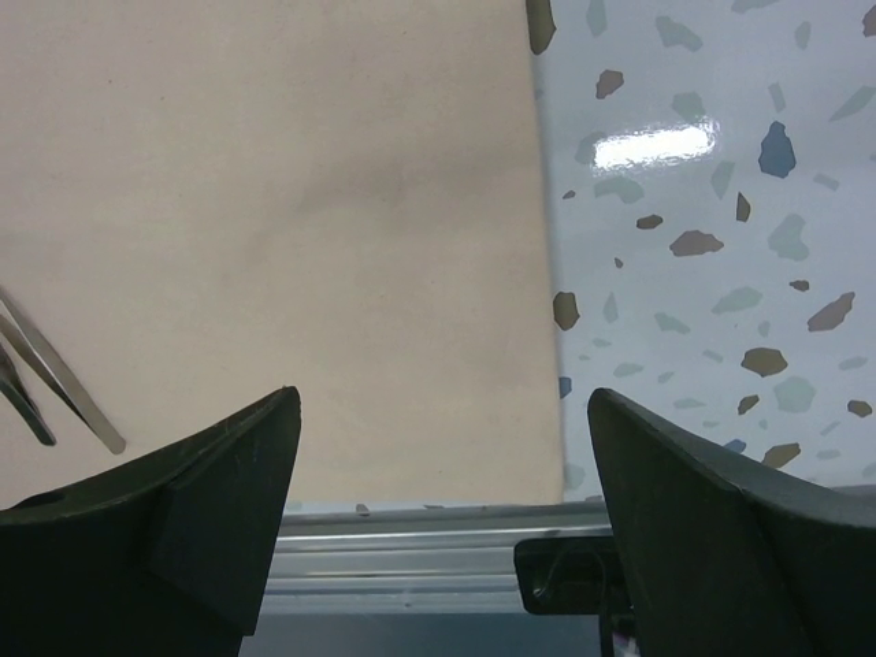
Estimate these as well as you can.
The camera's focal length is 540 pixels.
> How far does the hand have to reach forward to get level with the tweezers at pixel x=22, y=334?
About 4.0in.
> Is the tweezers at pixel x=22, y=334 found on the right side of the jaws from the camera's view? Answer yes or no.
no
